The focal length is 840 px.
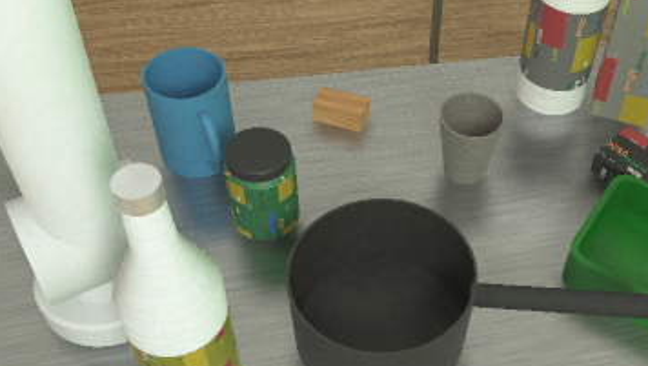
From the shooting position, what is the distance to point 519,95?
1.022m

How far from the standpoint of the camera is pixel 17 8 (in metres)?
0.534

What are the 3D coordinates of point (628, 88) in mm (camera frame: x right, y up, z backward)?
(361, 113, -954)

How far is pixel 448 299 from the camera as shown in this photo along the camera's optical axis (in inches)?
32.74

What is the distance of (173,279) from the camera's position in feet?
1.961

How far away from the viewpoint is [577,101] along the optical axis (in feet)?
3.284

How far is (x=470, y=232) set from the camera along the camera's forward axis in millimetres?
891

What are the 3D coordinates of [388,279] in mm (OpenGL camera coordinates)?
(66, -98, -851)

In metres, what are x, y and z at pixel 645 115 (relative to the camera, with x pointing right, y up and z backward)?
(0.389, 0.083, -0.973)

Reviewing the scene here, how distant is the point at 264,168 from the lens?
2.684 ft

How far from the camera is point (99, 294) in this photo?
2.624 feet

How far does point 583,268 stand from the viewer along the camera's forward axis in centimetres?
80.2
